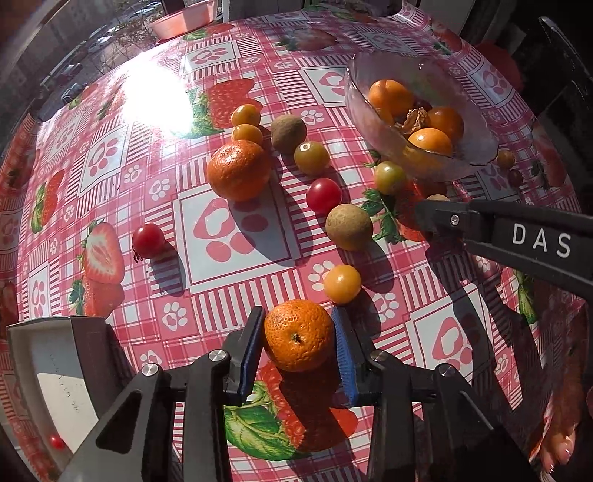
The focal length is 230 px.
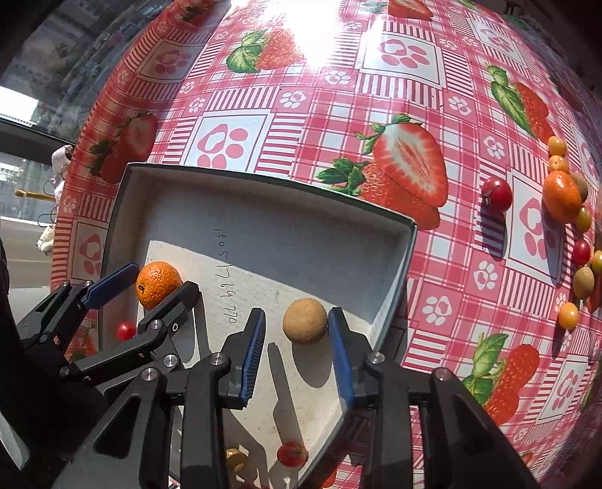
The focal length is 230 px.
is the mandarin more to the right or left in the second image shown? Left.
